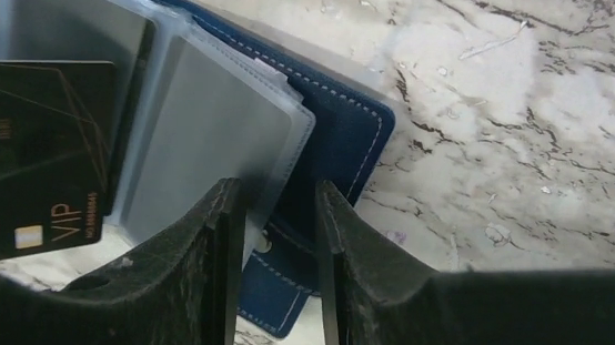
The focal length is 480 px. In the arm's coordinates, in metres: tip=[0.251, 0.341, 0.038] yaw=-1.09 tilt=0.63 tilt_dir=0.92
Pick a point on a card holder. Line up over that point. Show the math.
Card holder: at (352, 131)
Where the gripper would land: (286, 179)
Error right in the image ≈ 0.019 m
Error up in the image ≈ 0.015 m
Image right, in the arm's axes = (cos(yaw), sin(yaw)) = (cos(-1.09), sin(-1.09)) = (0.462, -0.887)
Image up, in the arm's axes = (-sin(yaw), cos(yaw)) = (0.887, 0.462)
Move = error right × image right + error up × image up = 0.019 × (0.462, -0.887) + 0.015 × (0.887, 0.462) = (0.022, -0.010) m
Target = tip + move = (0.251, 0.341) + (0.022, -0.010) = (0.273, 0.331) m
Distance to move = √(0.022² + (-0.010)²) = 0.024 m
Lined up already (within 0.02 m)? 0.024 ≥ 0.02, so no
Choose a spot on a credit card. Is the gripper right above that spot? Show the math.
Credit card: at (19, 114)
Where the gripper would land: (286, 179)
Error right in the image ≈ -0.082 m
Error up in the image ≈ 0.022 m
Image right, in the arm's axes = (cos(yaw), sin(yaw)) = (cos(-1.09), sin(-1.09)) = (0.462, -0.887)
Image up, in the arm's axes = (-sin(yaw), cos(yaw)) = (0.887, 0.462)
Move = error right × image right + error up × image up = -0.082 × (0.462, -0.887) + 0.022 × (0.887, 0.462) = (-0.018, 0.083) m
Target = tip + move = (0.251, 0.341) + (-0.018, 0.083) = (0.233, 0.424) m
Distance to move = √((-0.018)² + 0.083²) = 0.085 m
Lined up (within 0.02 m)? 0.085 ≥ 0.02, so no
